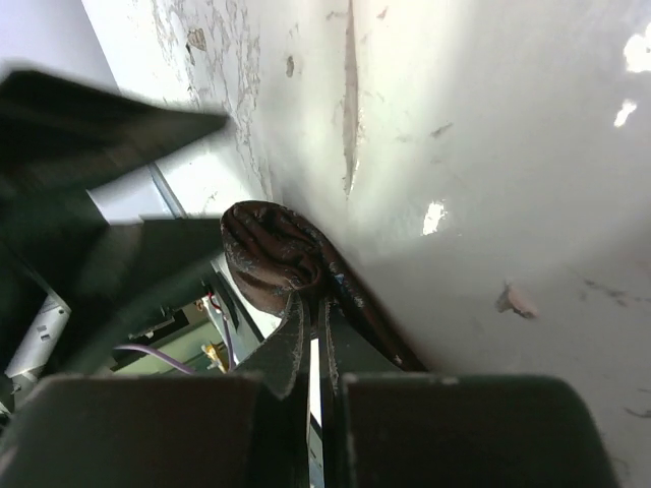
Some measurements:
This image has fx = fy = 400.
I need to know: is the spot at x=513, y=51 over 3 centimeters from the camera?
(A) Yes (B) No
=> (A)
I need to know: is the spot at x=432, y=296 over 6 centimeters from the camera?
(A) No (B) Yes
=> (B)
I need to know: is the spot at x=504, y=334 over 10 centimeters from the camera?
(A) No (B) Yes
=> (A)
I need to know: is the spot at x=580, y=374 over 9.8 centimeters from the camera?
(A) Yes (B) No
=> (B)
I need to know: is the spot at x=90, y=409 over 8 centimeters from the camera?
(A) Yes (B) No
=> (B)
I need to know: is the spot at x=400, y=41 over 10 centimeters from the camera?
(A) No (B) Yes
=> (A)
